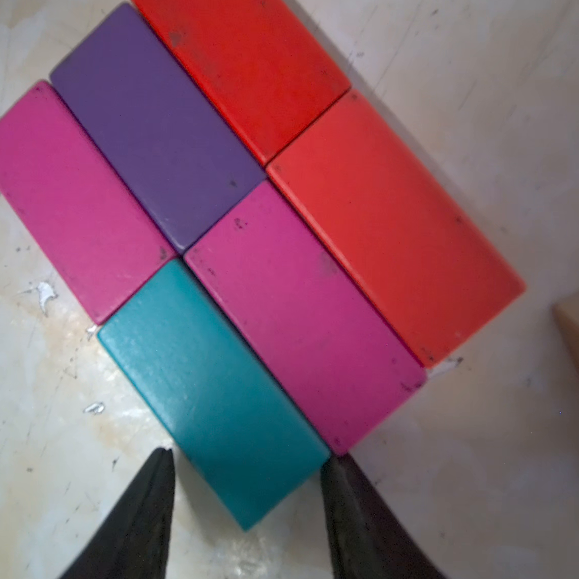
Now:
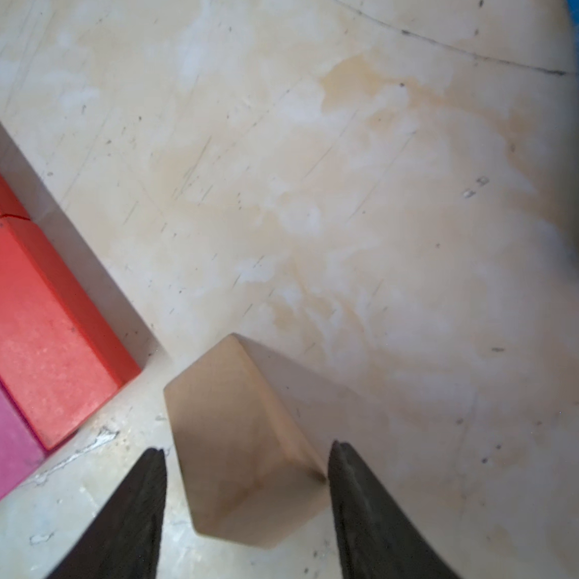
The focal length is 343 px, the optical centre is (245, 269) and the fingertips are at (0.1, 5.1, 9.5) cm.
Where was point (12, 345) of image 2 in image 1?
[375, 247]
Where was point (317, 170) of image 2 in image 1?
out of view
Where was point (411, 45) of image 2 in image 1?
out of view
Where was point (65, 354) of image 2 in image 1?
[449, 256]
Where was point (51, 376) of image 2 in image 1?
[429, 285]
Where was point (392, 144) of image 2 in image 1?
out of view
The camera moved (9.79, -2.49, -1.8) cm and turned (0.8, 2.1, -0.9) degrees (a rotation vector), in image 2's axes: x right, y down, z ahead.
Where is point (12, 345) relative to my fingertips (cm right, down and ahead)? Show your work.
In image 1: (375, 247)
Lens distortion: small
Without the rotation = (375, 247) rotated by (-0.8, -2.1, 0.9) degrees = (361, 254)
Disparity in x = 361 - 12 = 349 px
Pixels from centre = 361 - 245 = 116 px
Depth = (focal length * move right - pixels from centre * move ahead) / disparity = (343 * 9.79 - 116 * (-1.8)) / 349 = (3357.97 - (-208.8)) / 349 = 3566.77 / 349 = 10.2 cm
Right of the camera ~ -6.9 cm
Down from the camera ~ 2.1 cm
From the fingertips = (right, down, depth) - fingertips = (-6.9, 2.1, 10.2) - (0.1, 5.1, 9.5) = (-7.0, -3.0, 0.7) cm
If I closed now, would that point be between the fingertips? no
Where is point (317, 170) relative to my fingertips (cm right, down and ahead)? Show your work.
In image 1: out of view, so can't triangulate
Depth ~ 11.2 cm
Right of the camera ~ 2.3 cm
Down from the camera ~ -3.0 cm
From the fingertips = (right, down, depth) - fingertips = (2.3, -3.0, 11.2) - (0.1, 5.1, 9.5) = (2.2, -8.1, 1.7) cm
If I closed now, would that point be between the fingertips? no
